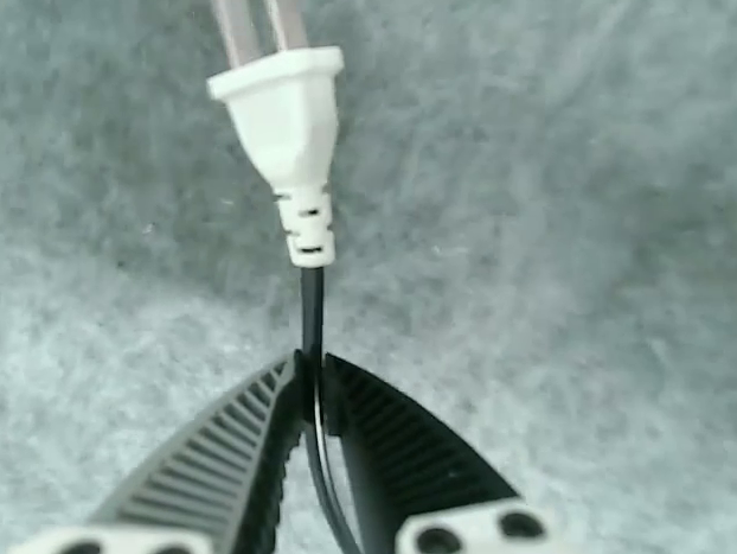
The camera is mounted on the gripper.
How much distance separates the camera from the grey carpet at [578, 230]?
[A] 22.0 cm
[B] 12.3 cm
B
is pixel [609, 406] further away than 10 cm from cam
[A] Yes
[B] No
A
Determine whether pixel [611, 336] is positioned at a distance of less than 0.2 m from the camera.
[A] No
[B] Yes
B
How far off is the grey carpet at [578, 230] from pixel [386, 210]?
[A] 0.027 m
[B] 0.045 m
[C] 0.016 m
B
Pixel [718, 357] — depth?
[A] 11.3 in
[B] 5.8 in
B
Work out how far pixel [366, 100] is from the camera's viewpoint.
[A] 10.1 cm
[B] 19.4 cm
A
